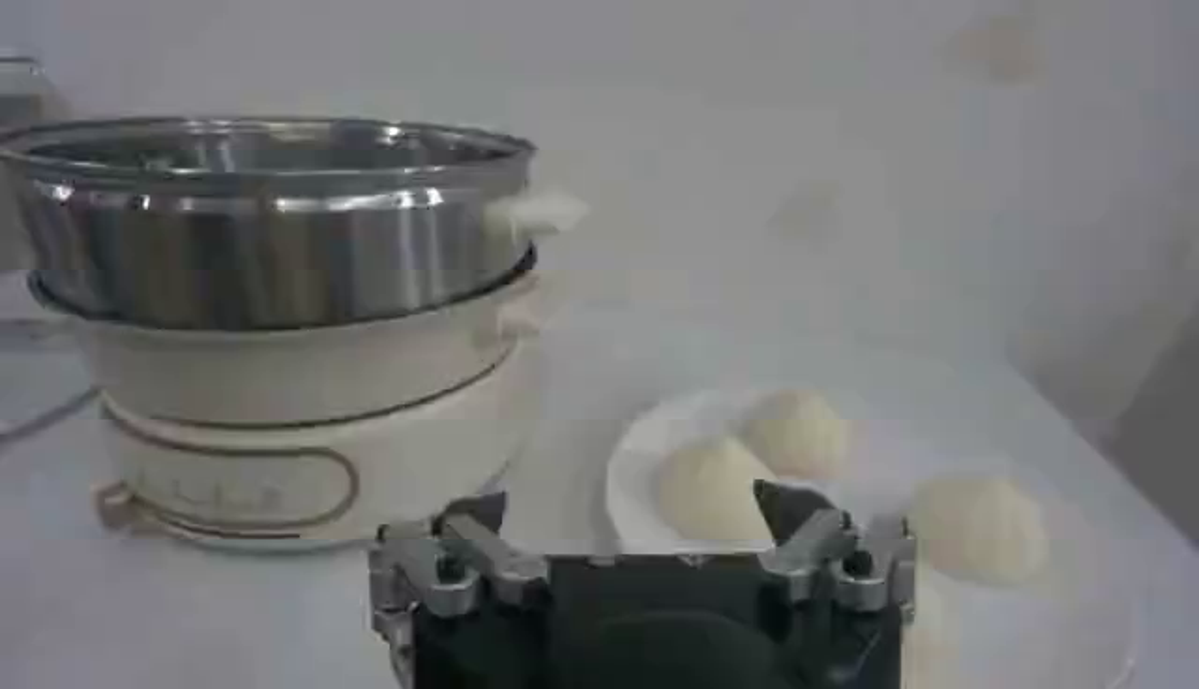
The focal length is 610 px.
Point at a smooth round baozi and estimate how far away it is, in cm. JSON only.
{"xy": [793, 429], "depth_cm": 48.3}
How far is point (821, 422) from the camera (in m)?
0.49
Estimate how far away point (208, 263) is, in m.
0.27
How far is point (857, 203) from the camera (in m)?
0.69
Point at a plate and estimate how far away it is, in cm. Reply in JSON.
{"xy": [1046, 631], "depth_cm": 31.5}
